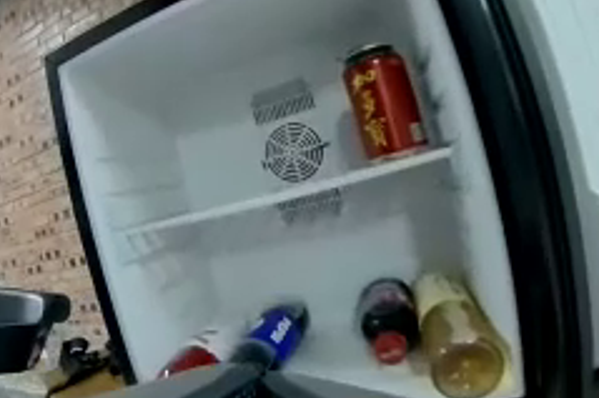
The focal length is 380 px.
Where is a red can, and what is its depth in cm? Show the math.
Position in the image: (374, 71)
Edges: (355, 109), (415, 92)
Size in pixels = √((415 - 355)² + (109 - 92)²) = 62 px
Real size ≈ 7.1 cm
Depth = focal length × real size / size in pixels = 380 × 7.1 / 62 = 43.5 cm
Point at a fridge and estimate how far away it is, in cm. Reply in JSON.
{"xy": [224, 183], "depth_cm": 63.3}
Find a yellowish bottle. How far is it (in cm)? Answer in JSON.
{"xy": [462, 351], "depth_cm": 31.2}
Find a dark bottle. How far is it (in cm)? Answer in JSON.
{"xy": [384, 311], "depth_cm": 43.7}
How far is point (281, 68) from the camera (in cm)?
59.2
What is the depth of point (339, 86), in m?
0.57
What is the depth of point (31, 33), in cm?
196.6
